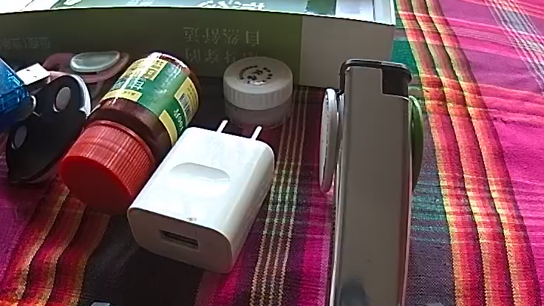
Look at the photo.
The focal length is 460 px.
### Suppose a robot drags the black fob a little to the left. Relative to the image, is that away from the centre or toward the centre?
away from the centre

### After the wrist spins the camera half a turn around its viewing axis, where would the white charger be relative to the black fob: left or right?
left

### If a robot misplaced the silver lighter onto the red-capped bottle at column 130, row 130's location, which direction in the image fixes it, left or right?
right

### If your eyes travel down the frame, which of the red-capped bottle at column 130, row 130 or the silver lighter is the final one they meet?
the silver lighter

